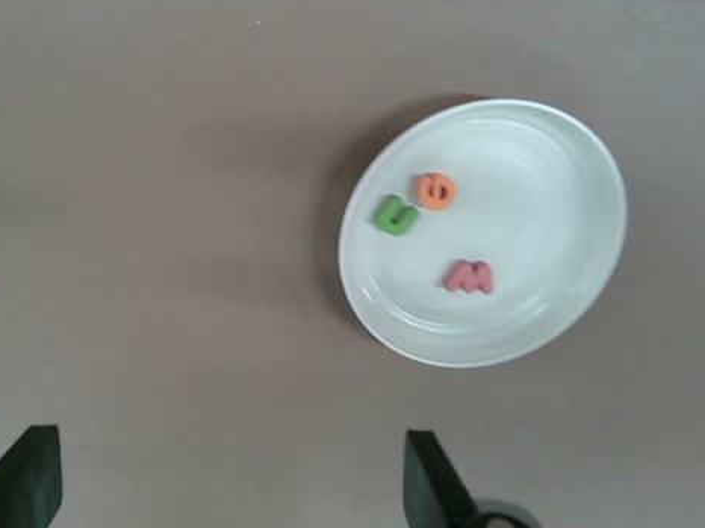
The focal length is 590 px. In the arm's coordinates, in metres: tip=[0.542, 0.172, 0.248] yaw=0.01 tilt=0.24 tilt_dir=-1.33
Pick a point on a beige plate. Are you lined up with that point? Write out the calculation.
Beige plate: pixel (545, 197)
Where the gripper would land: (235, 189)
Error right in the picture: about 0.216 m
Error up in the picture: about -0.009 m
Picture right, in the arm's axes = (cos(yaw), sin(yaw)) = (cos(0.01), sin(0.01)) = (1.000, 0.010)
Picture up, in the arm's axes = (-sin(yaw), cos(yaw)) = (-0.010, 1.000)
Move = error right * picture right + error up * picture up = 0.216 * (1.000, 0.010) + (-0.009) * (-0.010, 1.000) = (0.216, -0.007) m
Target = tip + move = (0.542, 0.172) + (0.216, -0.007) = (0.758, 0.165) m
Distance to move = sqrt(0.216^2 + (-0.007)^2) = 0.216 m
Lined up (within 0.02 m)? 0.216 >= 0.02, so no
